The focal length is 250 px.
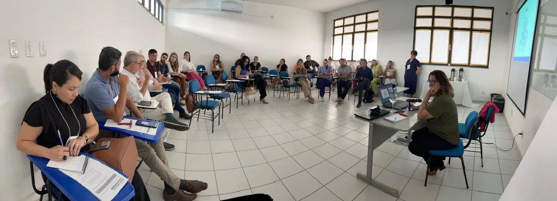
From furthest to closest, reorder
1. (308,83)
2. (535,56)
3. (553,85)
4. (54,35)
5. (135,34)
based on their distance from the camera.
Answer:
(308,83), (135,34), (535,56), (553,85), (54,35)

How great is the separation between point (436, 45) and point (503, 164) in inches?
227

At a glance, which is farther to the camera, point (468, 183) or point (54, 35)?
point (468, 183)

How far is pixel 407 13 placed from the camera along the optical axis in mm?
7980

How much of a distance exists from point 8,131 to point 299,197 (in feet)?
6.82

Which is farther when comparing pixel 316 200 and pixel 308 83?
pixel 308 83

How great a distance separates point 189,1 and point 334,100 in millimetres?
5956

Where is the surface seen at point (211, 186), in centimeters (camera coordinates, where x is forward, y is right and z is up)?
(240, -65, -83)

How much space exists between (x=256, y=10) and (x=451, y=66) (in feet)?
22.6

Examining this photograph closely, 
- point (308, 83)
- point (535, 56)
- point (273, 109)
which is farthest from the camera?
point (308, 83)

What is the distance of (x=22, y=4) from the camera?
152 centimetres

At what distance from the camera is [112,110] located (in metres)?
2.03

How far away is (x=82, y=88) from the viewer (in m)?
2.39

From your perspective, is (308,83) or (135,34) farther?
(308,83)

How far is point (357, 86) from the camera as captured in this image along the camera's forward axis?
6.77 metres

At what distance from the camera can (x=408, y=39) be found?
8.05 m

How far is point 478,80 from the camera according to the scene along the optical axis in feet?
23.1

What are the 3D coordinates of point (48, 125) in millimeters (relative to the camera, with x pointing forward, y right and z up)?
(1391, -1293, -138)

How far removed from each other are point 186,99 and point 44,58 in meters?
2.85

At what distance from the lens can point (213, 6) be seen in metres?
8.77

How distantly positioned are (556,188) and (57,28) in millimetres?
2990

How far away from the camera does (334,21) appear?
1096 cm

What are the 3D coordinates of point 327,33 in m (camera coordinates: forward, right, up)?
(11.30, 2.23, 3.05)
